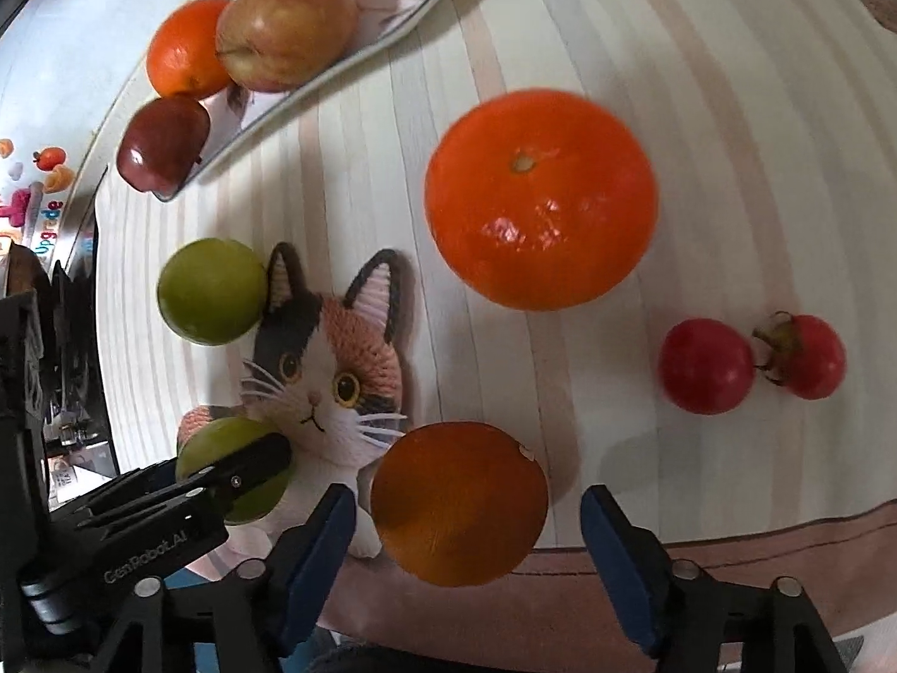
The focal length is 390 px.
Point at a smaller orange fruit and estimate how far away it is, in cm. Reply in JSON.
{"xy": [457, 491], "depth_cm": 10.2}
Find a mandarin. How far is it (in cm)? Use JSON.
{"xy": [541, 194], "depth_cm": 7.8}
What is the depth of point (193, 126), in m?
0.141
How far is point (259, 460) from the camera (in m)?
0.151
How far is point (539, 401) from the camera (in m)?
0.135
